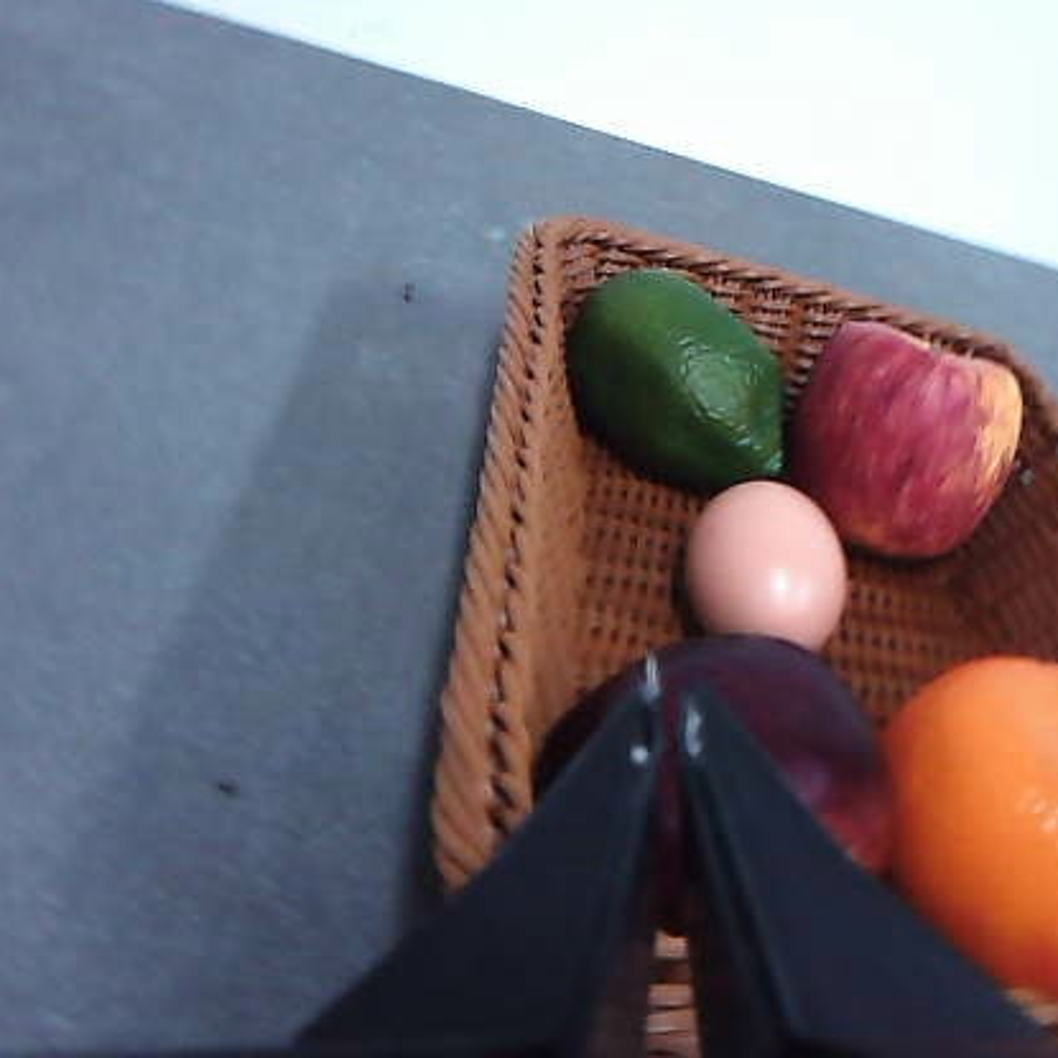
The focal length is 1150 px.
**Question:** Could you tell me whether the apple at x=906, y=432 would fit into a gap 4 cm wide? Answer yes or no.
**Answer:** no

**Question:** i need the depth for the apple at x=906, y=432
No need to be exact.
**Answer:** about 35 cm

